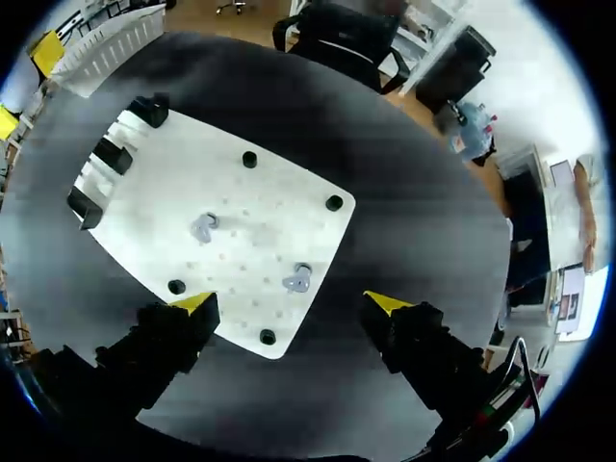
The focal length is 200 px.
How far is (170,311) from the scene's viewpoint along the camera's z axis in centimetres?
6.0

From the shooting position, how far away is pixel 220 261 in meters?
0.149

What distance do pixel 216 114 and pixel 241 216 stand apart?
0.120 m

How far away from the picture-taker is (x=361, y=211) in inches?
7.30

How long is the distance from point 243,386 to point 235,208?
159 mm

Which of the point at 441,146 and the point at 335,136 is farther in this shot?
the point at 441,146

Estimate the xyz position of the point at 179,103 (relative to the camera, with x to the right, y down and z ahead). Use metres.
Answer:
(-0.137, -0.142, 0.178)

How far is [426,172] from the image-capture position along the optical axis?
21.5 centimetres

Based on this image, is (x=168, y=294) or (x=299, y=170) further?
(x=299, y=170)

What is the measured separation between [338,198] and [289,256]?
0.200 ft

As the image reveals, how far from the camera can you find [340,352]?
0.155 metres

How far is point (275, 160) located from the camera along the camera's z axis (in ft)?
0.571

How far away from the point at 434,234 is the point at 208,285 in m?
0.238

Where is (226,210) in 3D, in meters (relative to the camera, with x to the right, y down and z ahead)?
(-0.057, -0.011, 0.158)

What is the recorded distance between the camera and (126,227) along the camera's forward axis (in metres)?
0.138

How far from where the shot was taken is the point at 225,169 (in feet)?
0.541

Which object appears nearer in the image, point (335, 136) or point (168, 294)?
point (168, 294)

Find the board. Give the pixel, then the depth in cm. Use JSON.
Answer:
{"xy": [250, 207], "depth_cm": 16.2}
